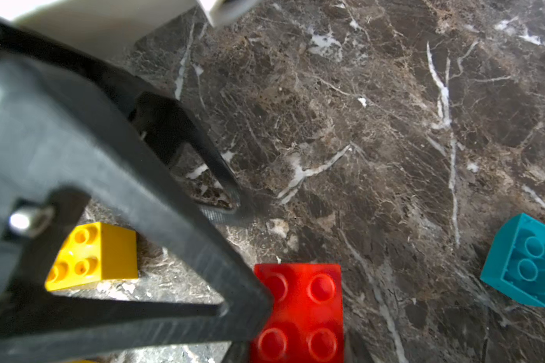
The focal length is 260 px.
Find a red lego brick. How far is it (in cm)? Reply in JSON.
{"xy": [297, 348], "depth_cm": 8.6}
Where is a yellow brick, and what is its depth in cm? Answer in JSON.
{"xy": [98, 250], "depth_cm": 15.2}
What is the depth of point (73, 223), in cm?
6.5
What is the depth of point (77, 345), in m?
0.064
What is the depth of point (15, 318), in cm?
6.1
